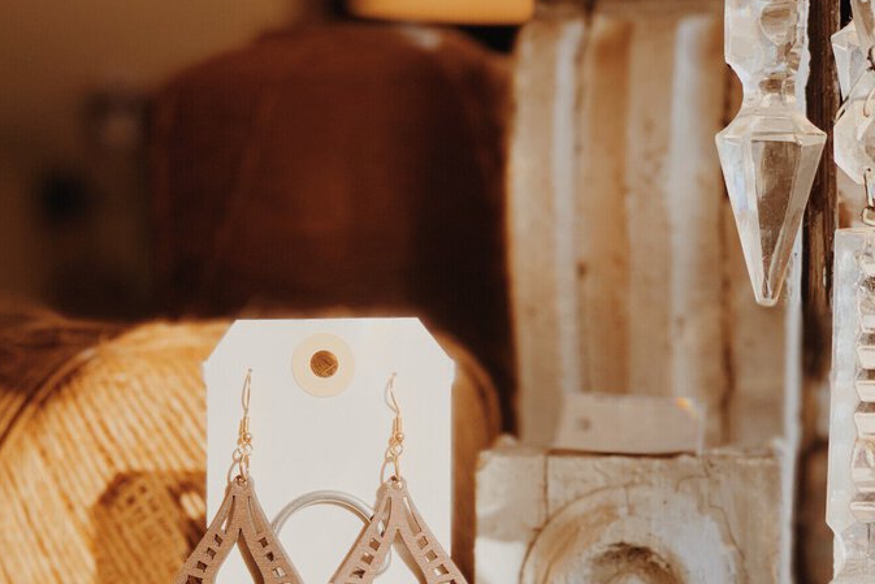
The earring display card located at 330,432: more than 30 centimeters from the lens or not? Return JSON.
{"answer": true}
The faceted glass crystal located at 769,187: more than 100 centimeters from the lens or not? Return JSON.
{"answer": false}
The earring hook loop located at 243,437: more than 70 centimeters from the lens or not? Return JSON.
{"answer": false}
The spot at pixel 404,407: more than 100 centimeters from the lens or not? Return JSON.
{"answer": false}
